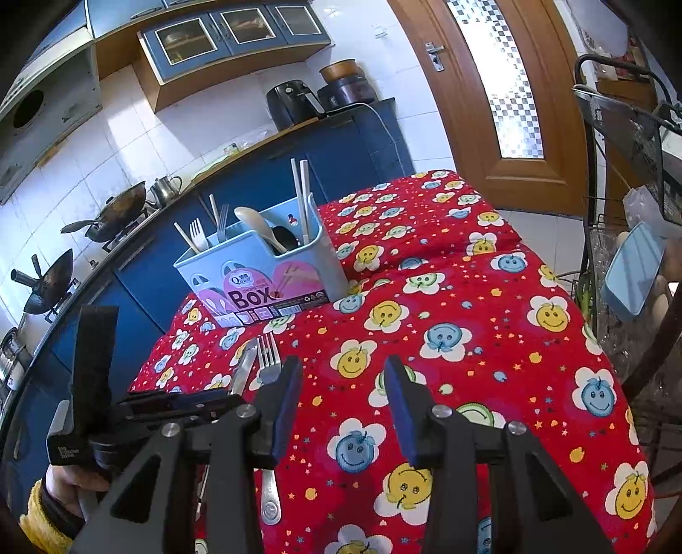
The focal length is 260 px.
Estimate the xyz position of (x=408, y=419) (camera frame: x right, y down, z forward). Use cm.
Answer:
(2.2, 4.1, 7.8)

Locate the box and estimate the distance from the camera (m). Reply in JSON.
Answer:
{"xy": [264, 273], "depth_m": 0.266}

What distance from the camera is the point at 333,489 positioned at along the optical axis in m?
0.13

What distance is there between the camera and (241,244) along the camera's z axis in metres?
0.24

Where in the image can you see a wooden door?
(490, 85)

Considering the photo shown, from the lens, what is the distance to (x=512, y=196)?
1.17 metres

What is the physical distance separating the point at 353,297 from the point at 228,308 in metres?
0.15

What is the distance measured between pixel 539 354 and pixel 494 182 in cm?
145.6

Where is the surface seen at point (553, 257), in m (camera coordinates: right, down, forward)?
(0.957, -0.174, 0.887)

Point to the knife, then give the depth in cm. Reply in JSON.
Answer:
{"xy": [245, 367], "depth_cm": 25.3}

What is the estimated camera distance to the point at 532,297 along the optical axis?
17.1 centimetres

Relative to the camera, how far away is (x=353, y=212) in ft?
1.46

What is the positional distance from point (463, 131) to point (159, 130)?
5.276ft

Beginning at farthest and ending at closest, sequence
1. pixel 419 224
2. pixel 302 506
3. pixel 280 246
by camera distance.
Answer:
pixel 419 224
pixel 280 246
pixel 302 506

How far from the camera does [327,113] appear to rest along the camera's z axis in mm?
1076

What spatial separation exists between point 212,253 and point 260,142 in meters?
0.78

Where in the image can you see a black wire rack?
(631, 141)

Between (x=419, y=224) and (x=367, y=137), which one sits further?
(x=367, y=137)

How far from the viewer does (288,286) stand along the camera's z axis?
0.906 ft

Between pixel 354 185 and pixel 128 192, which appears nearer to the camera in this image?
pixel 128 192

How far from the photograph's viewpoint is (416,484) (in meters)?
0.11

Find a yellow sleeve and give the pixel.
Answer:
(39,524)

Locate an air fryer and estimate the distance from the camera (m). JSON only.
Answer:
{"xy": [290, 105], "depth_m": 1.043}
